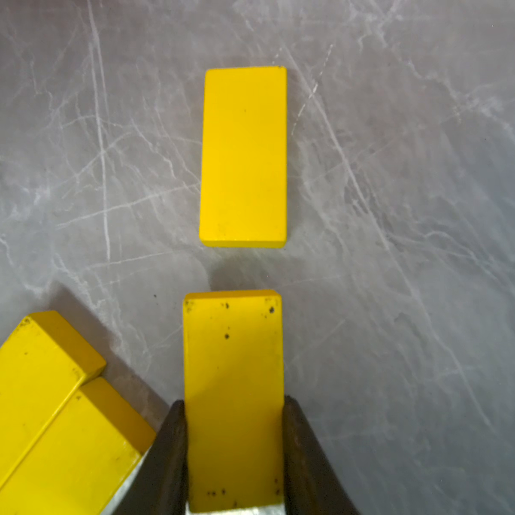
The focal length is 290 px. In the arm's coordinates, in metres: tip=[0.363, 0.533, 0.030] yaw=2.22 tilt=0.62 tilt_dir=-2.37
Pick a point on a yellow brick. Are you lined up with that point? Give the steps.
Yellow brick: at (232, 356)
Going straight down, the gripper lands at: (239, 416)
Error right in the picture ≈ -0.002 m
Error up in the picture ≈ 0.019 m
Picture right, in the arm's axes = (cos(yaw), sin(yaw)) = (cos(2.22), sin(2.22)) = (-0.605, 0.797)
Picture up, in the arm's axes = (-sin(yaw), cos(yaw)) = (-0.797, -0.605)
Move = error right × picture right + error up × picture up = -0.002 × (-0.605, 0.797) + 0.019 × (-0.797, -0.605) = (-0.014, -0.013) m
Target = tip + move = (0.363, 0.533) + (-0.014, -0.013) = (0.349, 0.520) m
Distance to move = √((-0.014)² + (-0.013)²) = 0.019 m
Lined up (within 0.02 m)? 0.019 < 0.02, so yes
